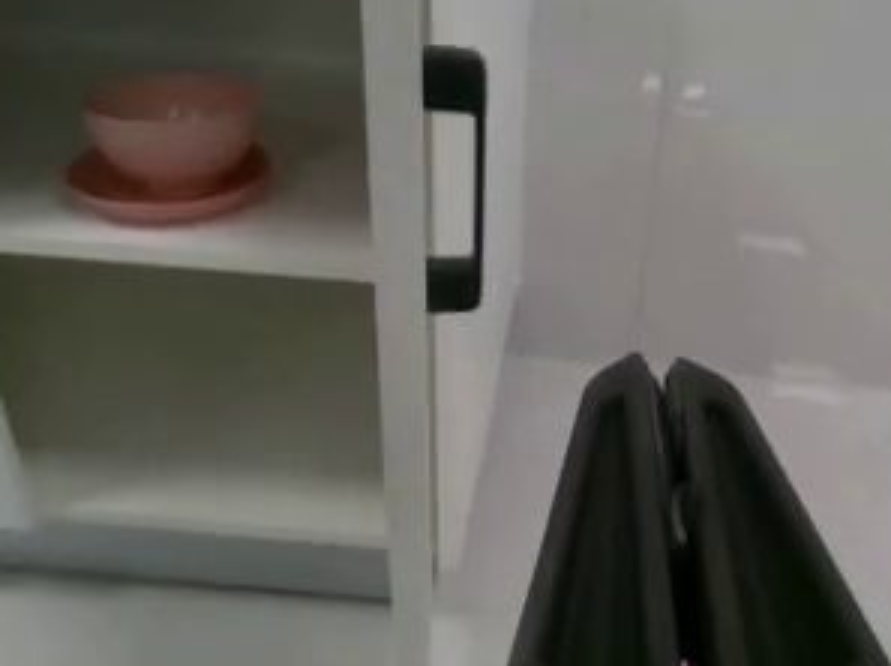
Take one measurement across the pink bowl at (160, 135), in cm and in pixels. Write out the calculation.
Real span ≈ 12.4 cm
Opposite edges: (91, 135), (250, 135)
Span in pixels = 250 − 91 = 159 px
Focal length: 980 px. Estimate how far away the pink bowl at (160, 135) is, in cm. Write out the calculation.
Distance from the camera = focal length × real span / span in pixels = 980 × 12.4 / 159 = 76.4 cm
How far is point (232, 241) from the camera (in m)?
0.786
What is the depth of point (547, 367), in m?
1.395
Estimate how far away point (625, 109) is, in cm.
127.2
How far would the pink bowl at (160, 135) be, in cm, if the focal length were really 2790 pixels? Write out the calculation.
Distance from the camera = focal length × real span / span in pixels = 2790 × 12.4 / 159 = 217.6 cm
